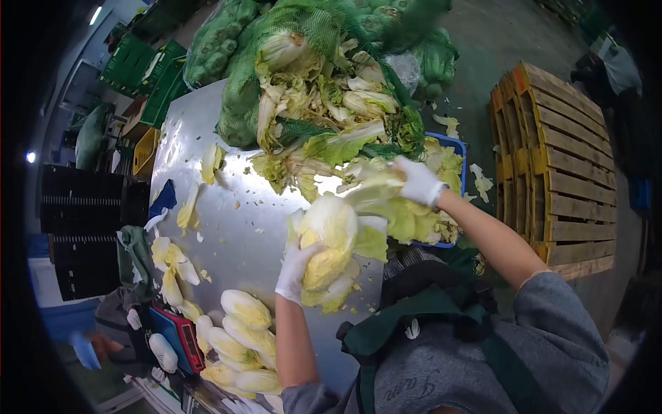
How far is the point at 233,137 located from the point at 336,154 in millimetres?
326

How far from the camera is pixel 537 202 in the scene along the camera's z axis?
28.55 inches

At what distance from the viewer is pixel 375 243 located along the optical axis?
53.5cm

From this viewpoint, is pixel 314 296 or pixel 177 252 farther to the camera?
pixel 177 252

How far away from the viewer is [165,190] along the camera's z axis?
686 millimetres

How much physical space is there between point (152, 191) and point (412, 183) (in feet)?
3.853

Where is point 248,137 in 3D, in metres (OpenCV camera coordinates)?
(-0.289, -0.216, 0.550)

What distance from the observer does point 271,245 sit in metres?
0.585

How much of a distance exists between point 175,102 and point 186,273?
0.885 meters

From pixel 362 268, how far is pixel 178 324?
816 mm

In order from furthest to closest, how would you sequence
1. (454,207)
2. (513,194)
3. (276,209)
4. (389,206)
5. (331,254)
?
(513,194) > (276,209) > (389,206) > (331,254) > (454,207)

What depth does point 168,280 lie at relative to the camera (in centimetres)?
62.0

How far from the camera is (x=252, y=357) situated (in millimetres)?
546

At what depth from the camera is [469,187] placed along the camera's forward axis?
1288 mm

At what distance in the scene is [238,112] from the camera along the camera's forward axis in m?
0.479

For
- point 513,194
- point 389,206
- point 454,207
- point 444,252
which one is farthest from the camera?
point 444,252

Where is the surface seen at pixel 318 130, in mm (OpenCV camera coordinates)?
(-69, -197, 492)

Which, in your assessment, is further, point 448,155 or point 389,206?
point 448,155

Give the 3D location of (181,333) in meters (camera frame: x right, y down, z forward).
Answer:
(-0.701, 0.520, 0.573)

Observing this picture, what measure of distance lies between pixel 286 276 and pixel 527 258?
42.6 cm

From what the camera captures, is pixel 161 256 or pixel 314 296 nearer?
pixel 314 296

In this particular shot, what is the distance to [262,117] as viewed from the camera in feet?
1.496

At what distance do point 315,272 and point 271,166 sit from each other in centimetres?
31.6
